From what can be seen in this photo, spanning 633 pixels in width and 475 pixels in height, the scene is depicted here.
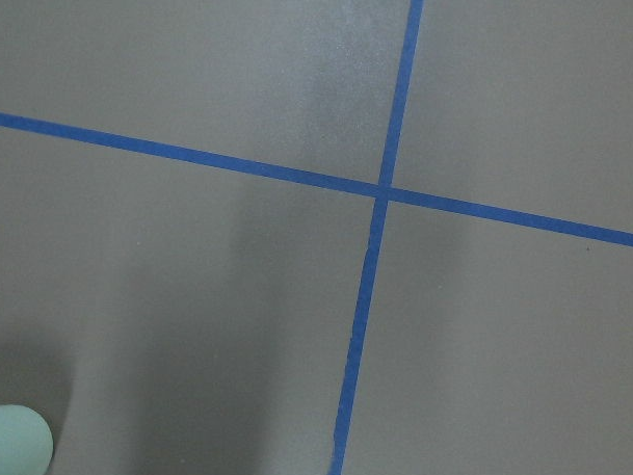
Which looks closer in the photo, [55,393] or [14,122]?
[55,393]

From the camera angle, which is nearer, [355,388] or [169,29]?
[355,388]

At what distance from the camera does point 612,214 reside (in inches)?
14.70

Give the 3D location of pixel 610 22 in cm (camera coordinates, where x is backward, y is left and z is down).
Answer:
(-39.6, -24.5, -17.9)

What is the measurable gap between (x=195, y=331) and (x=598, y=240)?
0.314m

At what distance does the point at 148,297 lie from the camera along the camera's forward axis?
1.148 feet

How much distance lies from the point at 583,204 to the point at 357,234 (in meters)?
0.180

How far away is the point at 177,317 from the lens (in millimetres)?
349

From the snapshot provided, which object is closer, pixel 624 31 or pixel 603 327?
pixel 603 327

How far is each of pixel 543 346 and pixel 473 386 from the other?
0.061 meters

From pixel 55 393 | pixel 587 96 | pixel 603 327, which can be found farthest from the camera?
pixel 587 96

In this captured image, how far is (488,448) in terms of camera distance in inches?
13.61

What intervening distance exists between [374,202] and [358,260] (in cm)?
4.7

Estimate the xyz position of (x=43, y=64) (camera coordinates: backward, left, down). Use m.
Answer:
(-0.371, 0.211, -0.133)

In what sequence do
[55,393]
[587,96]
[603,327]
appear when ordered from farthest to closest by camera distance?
[587,96] > [603,327] > [55,393]

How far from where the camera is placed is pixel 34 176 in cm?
35.9

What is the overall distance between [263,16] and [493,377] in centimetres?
33.2

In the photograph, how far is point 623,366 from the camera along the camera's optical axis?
35.8 cm

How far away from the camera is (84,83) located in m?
0.371

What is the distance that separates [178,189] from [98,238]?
68mm

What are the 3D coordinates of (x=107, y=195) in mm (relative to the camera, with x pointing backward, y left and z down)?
(-359, 156, -31)

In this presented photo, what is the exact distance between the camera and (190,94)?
0.373 meters

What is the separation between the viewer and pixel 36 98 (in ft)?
1.205
